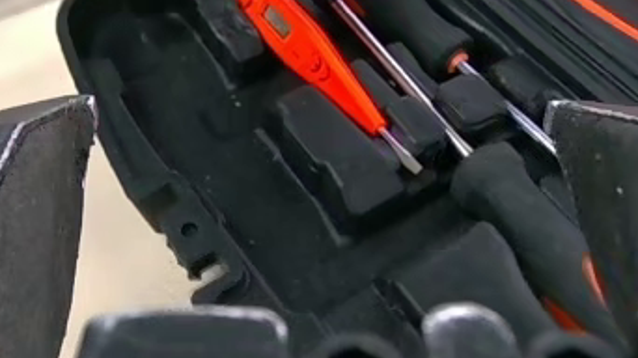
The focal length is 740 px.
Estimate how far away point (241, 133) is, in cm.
25.6
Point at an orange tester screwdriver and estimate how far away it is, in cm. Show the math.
Pixel: (284, 19)
Endpoints: (302, 78), (334, 48)
Apparent size = √((334 - 302)² + (78 - 48)²) = 44 px
Actual size ≈ 1.6 cm
Distance = focal length · actual size / apparent size = 740 · 1.6 / 44 = 26.9 cm
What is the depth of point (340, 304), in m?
0.210
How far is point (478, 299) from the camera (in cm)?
20.0
